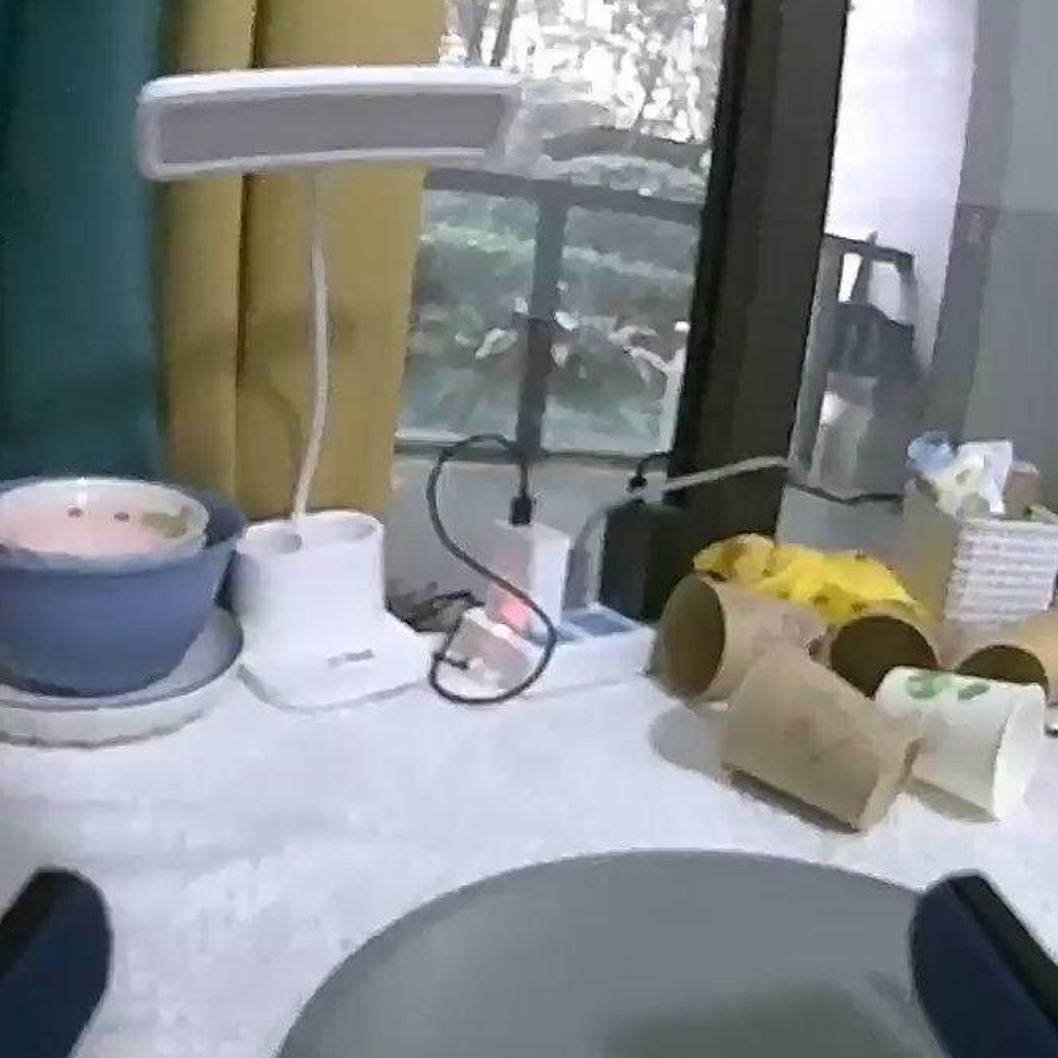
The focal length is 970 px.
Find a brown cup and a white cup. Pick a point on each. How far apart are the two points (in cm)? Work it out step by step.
Brown cup: at (715, 626), depth ≈ 56.1 cm
White cup: at (979, 726), depth ≈ 44.3 cm
Gap across the image ≈ 12.4 cm
Depth gap = 56.1 - 44.3 = 11.8 cm
Distance = √(gap across the image² + depth gap²) = √(12.4² + 11.8²) = 17.1 cm
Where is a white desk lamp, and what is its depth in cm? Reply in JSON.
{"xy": [311, 577], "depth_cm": 53.0}
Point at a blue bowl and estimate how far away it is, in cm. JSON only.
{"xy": [73, 626], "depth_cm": 42.0}
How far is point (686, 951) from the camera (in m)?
0.349
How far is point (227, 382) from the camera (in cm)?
51.4
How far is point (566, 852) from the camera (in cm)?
41.1
